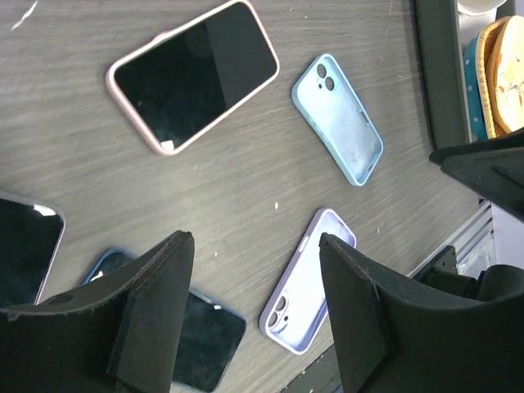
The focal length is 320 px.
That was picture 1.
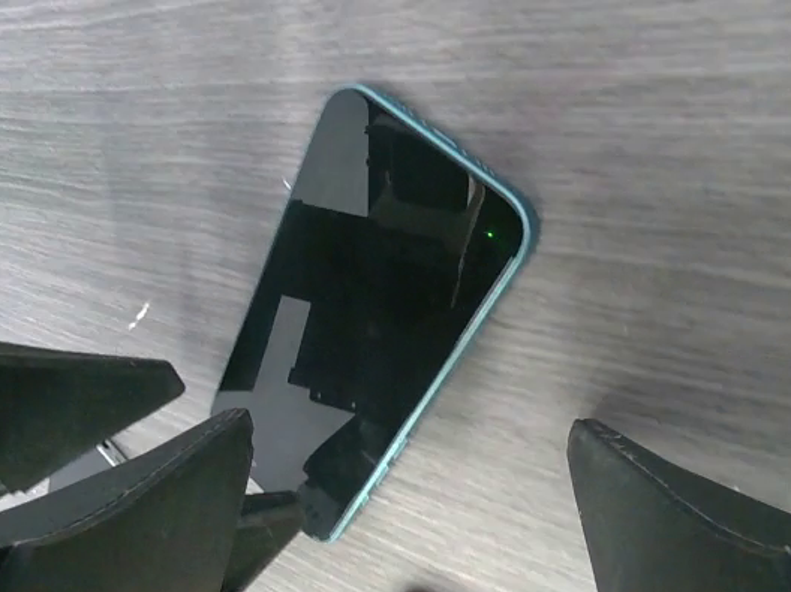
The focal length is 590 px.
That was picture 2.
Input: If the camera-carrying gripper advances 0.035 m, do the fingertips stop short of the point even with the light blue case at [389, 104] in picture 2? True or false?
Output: true
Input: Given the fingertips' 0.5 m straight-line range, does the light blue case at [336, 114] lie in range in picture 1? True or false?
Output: true
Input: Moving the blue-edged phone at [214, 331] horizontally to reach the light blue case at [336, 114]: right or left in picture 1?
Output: right
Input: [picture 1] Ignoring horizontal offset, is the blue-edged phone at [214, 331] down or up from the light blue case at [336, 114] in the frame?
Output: down
